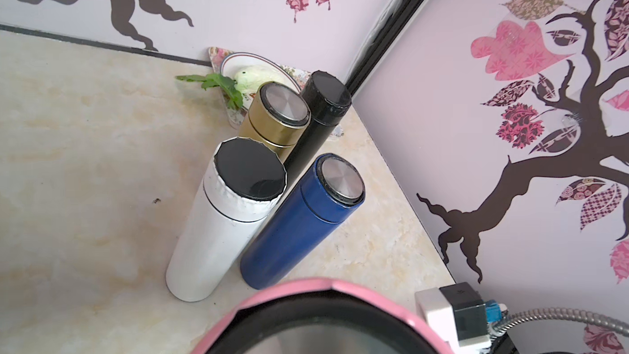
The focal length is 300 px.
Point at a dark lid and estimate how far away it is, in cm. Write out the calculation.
Position in the image: (248, 167)
Opposite edges: (220, 145), (280, 193)
Size in the image = sqrt((280 - 220)**2 + (193 - 145)**2) = 77 px
Real size ~ 6.0 cm
Depth = focal length * real size / size in the image = 300 * 6.0 / 77 = 23.4 cm
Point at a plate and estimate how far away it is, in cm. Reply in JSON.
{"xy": [236, 61], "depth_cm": 65.4}
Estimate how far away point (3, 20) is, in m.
0.454
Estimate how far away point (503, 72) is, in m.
0.650
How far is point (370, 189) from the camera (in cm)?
71.2
